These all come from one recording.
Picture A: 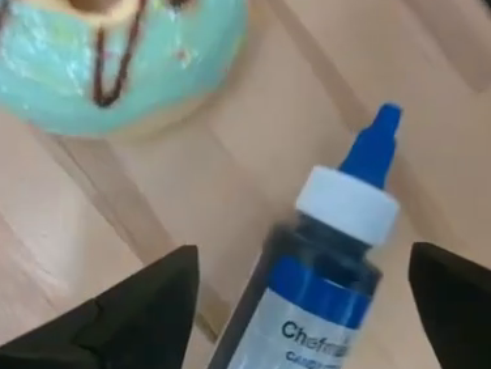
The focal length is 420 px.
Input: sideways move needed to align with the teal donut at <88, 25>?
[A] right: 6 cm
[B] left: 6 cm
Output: B
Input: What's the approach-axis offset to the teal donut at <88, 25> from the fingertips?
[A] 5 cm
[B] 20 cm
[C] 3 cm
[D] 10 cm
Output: C
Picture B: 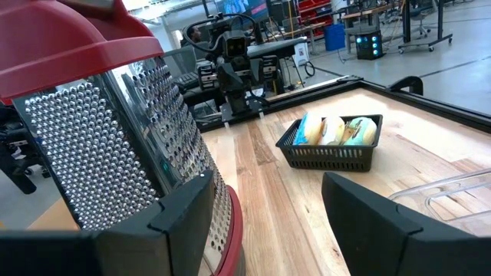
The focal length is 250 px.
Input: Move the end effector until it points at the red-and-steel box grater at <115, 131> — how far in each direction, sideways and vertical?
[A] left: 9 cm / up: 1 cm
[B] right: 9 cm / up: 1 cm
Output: A
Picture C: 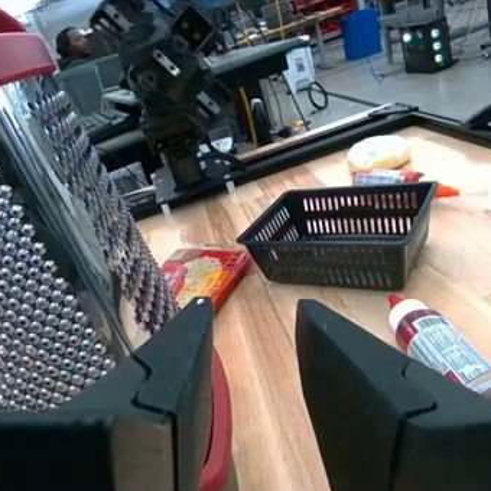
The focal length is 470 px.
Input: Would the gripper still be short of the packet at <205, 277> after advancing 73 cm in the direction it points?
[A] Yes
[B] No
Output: B
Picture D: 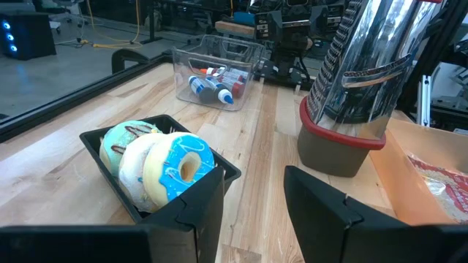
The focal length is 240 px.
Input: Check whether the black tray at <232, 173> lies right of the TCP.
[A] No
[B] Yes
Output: A
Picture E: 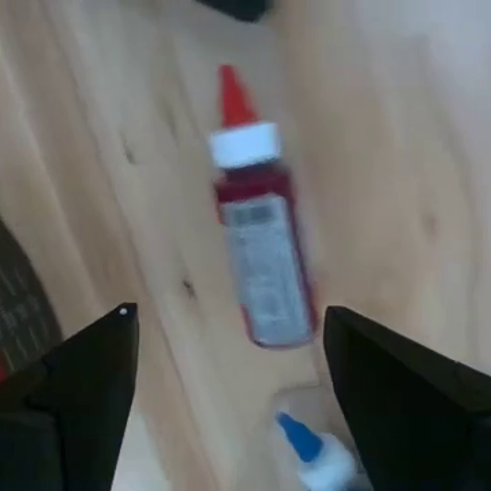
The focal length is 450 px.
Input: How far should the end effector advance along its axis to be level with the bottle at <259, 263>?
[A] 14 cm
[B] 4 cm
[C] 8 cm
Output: C
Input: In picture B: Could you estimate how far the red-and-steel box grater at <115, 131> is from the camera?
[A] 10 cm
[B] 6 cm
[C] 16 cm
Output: C
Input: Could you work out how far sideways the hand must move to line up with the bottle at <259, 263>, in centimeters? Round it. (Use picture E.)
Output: Right: 2 cm
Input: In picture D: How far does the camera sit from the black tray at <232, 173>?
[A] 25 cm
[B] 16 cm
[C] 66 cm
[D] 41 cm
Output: A
